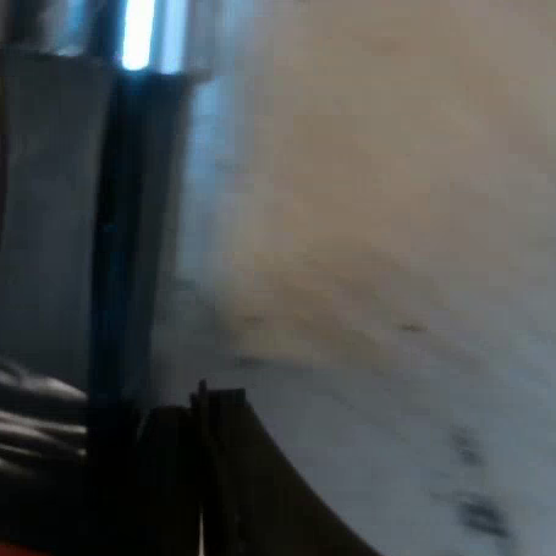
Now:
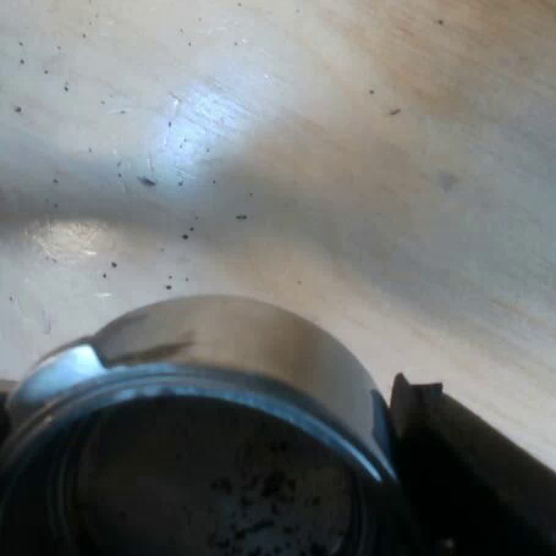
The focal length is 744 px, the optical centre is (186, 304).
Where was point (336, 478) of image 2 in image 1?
out of view
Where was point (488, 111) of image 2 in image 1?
out of view
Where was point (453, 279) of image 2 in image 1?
out of view
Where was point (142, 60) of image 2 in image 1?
out of view
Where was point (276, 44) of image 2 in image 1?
out of view
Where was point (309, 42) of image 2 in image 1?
out of view
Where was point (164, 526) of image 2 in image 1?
out of view
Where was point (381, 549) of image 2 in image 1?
out of view
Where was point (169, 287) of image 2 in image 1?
out of view
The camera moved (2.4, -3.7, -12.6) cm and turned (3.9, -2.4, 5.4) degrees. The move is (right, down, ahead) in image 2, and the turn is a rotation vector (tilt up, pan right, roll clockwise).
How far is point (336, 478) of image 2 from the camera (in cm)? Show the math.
Match in image 1: out of view, so can't triangulate
Depth ≈ 12.0 cm
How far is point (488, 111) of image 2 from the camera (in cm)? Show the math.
Match in image 1: out of view, so can't triangulate
Depth ≈ 19.9 cm
